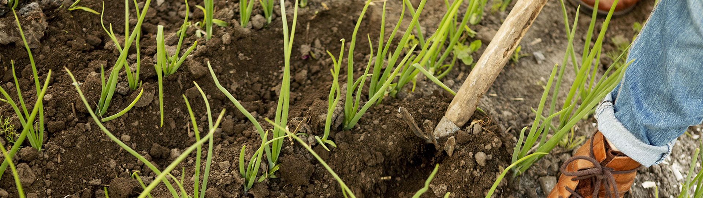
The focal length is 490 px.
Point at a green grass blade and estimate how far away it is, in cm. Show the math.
Pixel: (240, 110)
Opposite edges: (207, 62), (271, 158)
Apparent size = sqrt((271 - 207)**2 + (158 - 62)**2) = 115 px
Actual size ~ 20.0 cm
Distance = focal length * actual size / apparent size = 490 * 20.0 / 115 = 85.2 cm
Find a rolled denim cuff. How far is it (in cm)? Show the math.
Pixel: (628, 137)
Opposite edges: (595, 110), (661, 162)
Apparent size = sqrt((661 - 595)**2 + (162 - 110)**2) = 84 px
Actual size ~ 16.6 cm
Distance = focal length * actual size / apparent size = 490 * 16.6 / 84 = 96.8 cm
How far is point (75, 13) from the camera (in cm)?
117.7
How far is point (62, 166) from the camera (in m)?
0.950
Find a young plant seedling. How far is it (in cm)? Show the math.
Pixel: (332, 98)
Opposite edges: (325, 149), (342, 39)
Apparent size = sqrt((342 - 325)**2 + (149 - 39)**2) = 111 px
Actual size ~ 22.4 cm
Distance = focal length * actual size / apparent size = 490 * 22.4 / 111 = 98.9 cm
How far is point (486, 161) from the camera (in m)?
1.119
